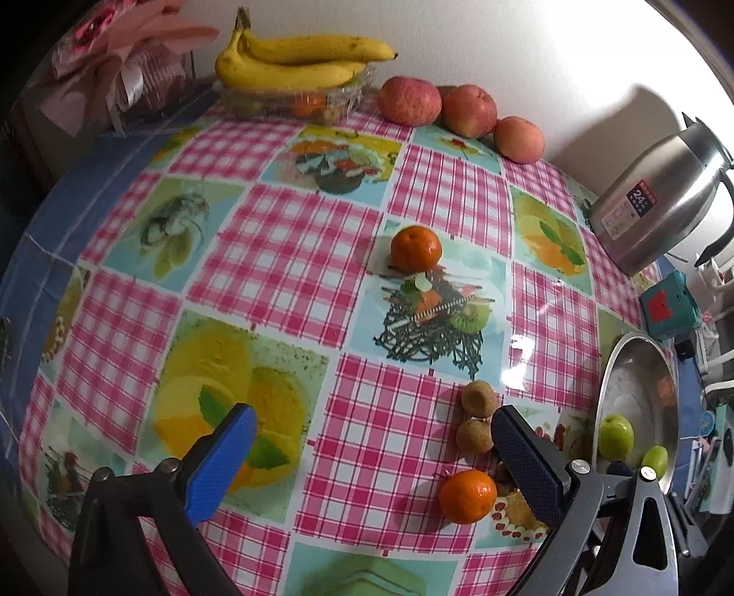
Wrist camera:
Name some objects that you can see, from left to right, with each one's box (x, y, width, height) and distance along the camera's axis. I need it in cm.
1. clear plastic container: [214, 66, 160, 59]; 24.5 cm
2. orange tangerine: [291, 93, 36, 25]; 24.4 cm
3. red apple: [376, 77, 66, 50]; 25.2 cm
4. red apple: [442, 85, 55, 53]; 26.4 cm
5. brown round fruit: [456, 419, 37, 36]; 15.6 cm
6. brown round fruit: [461, 381, 37, 37]; 16.5 cm
7. brown round fruit: [493, 116, 52, 48]; 27.0 cm

